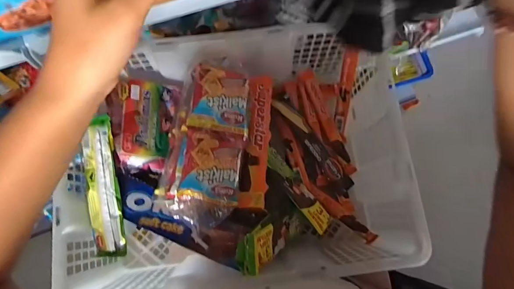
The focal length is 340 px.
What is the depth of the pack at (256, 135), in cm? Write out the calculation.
Edge pixels: (258, 76), (251, 207)
True size ~ 19.6 cm
Apparent size = sqrt((258 - 251)**2 + (207 - 76)**2) = 131 px
Distance from the camera = focal length * true size / apparent size = 340 * 19.6 / 131 = 50.9 cm
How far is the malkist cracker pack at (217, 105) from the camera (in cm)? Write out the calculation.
Edge pixels: (217, 67), (217, 130)
True size ~ 9.2 cm
Apparent size = 130 - 67 = 63 px
Distance from the camera = focal length * true size / apparent size = 340 * 9.2 / 63 = 49.7 cm
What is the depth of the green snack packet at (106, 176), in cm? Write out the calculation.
Edge pixels: (92, 119), (111, 256)
True size ~ 19.5 cm
Apparent size = sqrt((111 - 92)**2 + (256 - 119)**2) = 138 px
Distance from the camera = focal length * true size / apparent size = 340 * 19.5 / 138 = 48.0 cm
